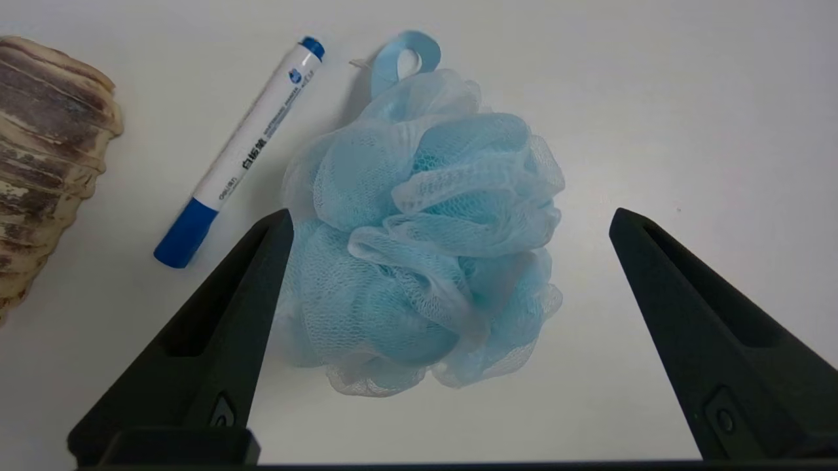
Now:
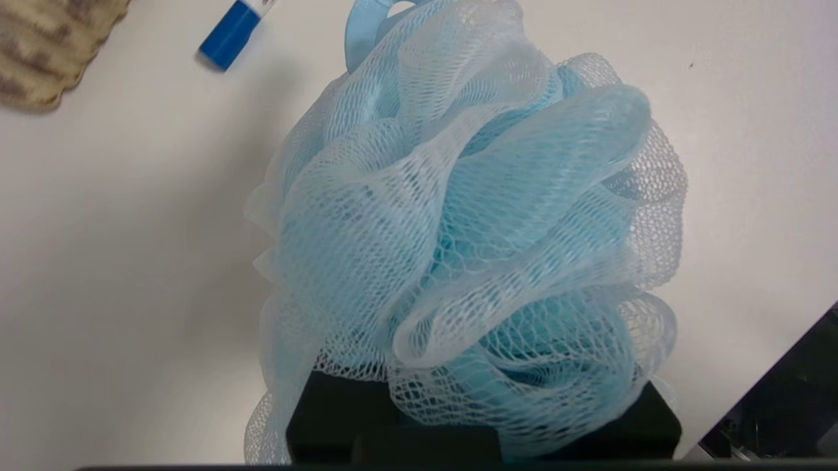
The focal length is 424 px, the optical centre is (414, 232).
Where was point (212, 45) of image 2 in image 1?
[167, 246]
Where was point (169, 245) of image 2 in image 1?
hidden
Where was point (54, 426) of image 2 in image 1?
out of view
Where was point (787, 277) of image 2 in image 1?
hidden
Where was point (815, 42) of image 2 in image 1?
[799, 172]
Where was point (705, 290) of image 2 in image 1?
hidden
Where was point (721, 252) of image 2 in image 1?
hidden
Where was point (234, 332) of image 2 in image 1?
out of view
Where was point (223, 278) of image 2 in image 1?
out of view
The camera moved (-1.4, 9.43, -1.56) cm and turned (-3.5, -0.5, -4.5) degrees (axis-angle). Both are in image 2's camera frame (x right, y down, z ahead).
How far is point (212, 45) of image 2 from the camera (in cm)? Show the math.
In image 1: (167, 246)
Lens distortion: small
Corrected for the turn = (167, 246) rotated by (3.5, 0.5, 4.5) degrees = (172, 201)
Parallax in y = 201 - 45 = 156 px
Pixels from centre = 201 - 232 = -31 px
Depth = (focal length × move down - pixels from centre × move ahead) / parallax = (424 × 9.43 - (-31) × (-1.56)) / 156 = (3998.32 - 48.36) / 156 = 3949.96 / 156 = 25.3 cm
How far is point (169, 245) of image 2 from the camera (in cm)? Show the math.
In image 1: hidden, so can't triangulate
Depth by eye ≈ 28.4 cm
